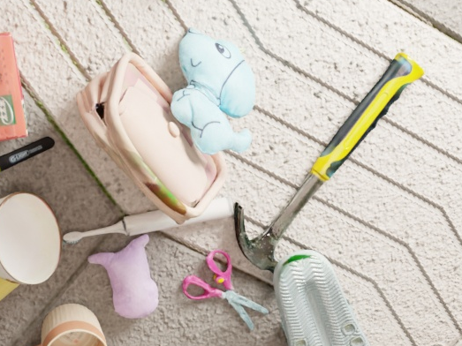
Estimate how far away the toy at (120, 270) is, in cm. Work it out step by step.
Opposite edges: (120, 250), (146, 316)
Real span across the view ~ 9.3 cm
Span in pixels = sqrt((146 - 120)**2 + (316 - 250)**2) = 71 px
Focal length ~ 810 px
Depth = focal length * real span / span in pixels = 810 * 9.3 / 71 = 106.1 cm
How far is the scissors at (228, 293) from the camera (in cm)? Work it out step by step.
Opposite edges: (208, 254), (268, 313)
Real span across the view ~ 11.4 cm
Span in pixels = sqrt((268 - 208)**2 + (313 - 254)**2) = 84 px
Depth = focal length * real span / span in pixels = 810 * 11.4 / 84 = 109.9 cm
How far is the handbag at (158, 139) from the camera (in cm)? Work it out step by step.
Opposite edges: (98, 75), (208, 207)
Real span across the view ~ 19.2 cm
Span in pixels = sqrt((208 - 98)**2 + (207 - 75)**2) = 172 px
Depth = focal length * real span / span in pixels = 810 * 19.2 / 172 = 90.4 cm
